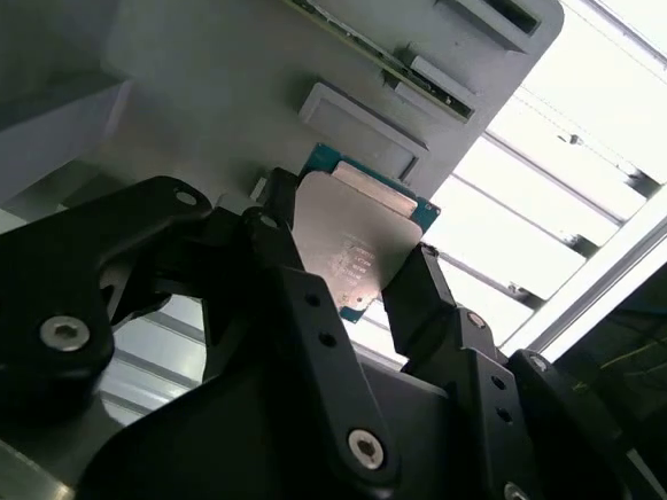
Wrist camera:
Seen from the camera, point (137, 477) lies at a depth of 5.3 cm.
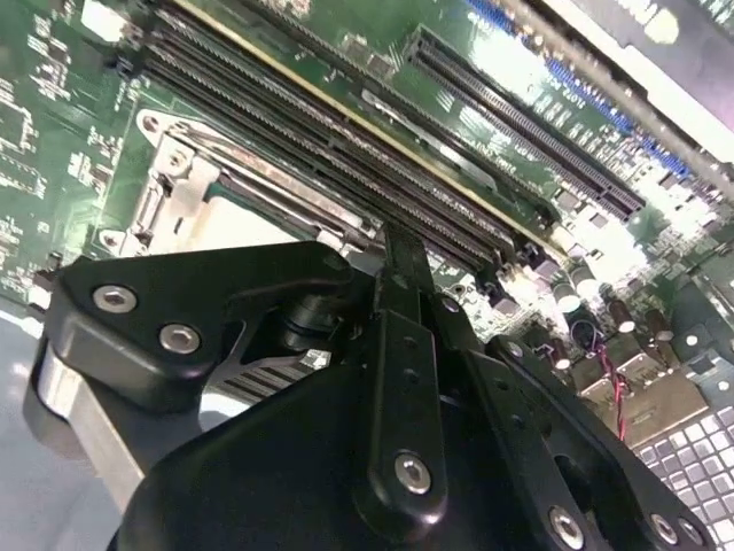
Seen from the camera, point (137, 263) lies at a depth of 8.1 cm.
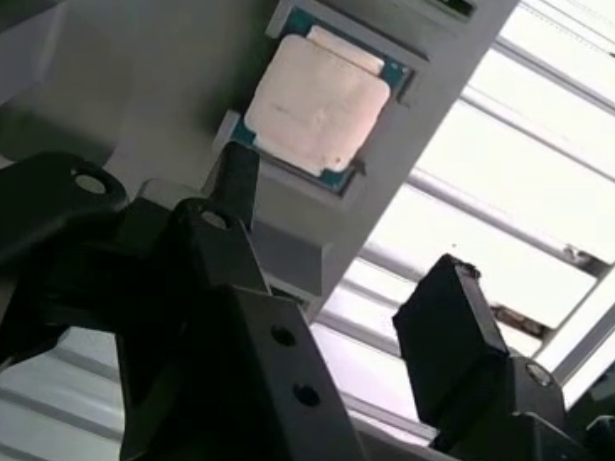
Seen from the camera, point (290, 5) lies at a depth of 22.9 cm.
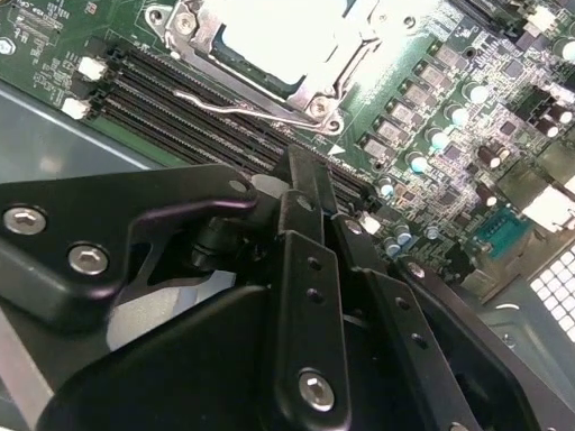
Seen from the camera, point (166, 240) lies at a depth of 9.7 cm.
